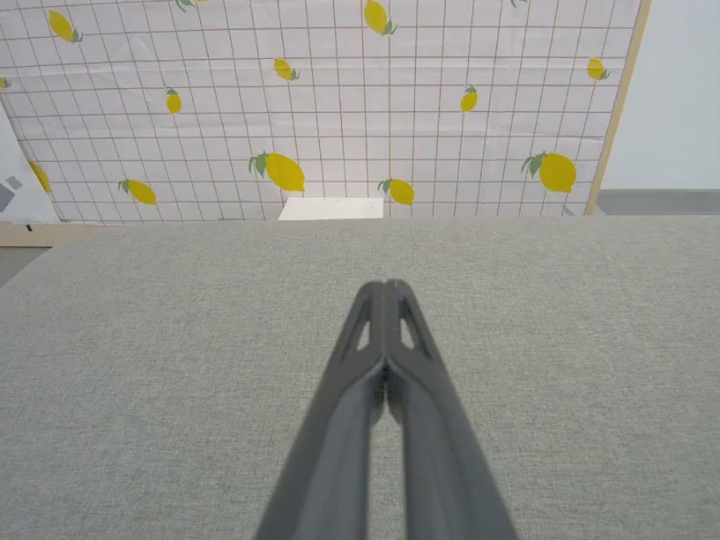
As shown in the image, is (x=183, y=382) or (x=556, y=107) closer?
(x=183, y=382)

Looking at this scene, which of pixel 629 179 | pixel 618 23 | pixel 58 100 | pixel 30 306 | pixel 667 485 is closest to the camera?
pixel 667 485

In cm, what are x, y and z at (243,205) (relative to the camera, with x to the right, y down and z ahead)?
(-27.3, -15.3, 100.9)

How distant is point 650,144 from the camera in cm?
103.4

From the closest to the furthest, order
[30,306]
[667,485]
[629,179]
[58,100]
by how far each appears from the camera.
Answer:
[667,485] < [30,306] < [58,100] < [629,179]

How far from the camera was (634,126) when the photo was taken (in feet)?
3.304

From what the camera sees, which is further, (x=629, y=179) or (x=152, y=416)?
(x=629, y=179)

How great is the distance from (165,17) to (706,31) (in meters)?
1.117

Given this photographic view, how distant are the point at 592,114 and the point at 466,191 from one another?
28.9 cm

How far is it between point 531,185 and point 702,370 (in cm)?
72.9

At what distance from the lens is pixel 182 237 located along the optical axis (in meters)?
0.446

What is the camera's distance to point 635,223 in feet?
1.415

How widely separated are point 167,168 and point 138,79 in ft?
0.628

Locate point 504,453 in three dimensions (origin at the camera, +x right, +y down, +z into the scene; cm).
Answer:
(7.7, 9.8, 22.8)

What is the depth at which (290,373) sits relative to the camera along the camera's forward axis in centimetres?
28.0

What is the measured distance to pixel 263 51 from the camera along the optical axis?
0.805 meters

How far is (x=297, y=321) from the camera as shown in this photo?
1.046 feet

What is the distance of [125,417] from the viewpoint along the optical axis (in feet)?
0.857

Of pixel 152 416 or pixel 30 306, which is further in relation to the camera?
pixel 30 306

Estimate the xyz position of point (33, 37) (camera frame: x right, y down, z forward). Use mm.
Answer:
(-631, -449, 806)

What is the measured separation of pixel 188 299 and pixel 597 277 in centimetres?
33.7

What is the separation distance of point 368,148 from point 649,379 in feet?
2.438

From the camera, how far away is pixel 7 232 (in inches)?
43.71
